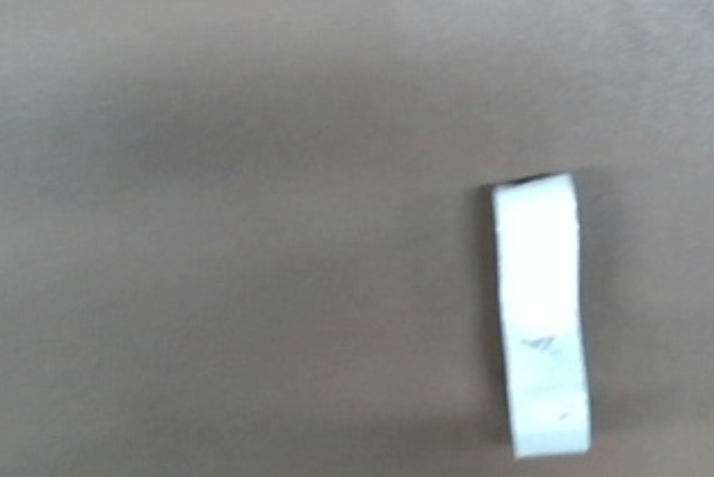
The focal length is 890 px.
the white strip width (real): 1.8 centimetres.
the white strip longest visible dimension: 6.9 centimetres.
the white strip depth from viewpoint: 21.5 centimetres.
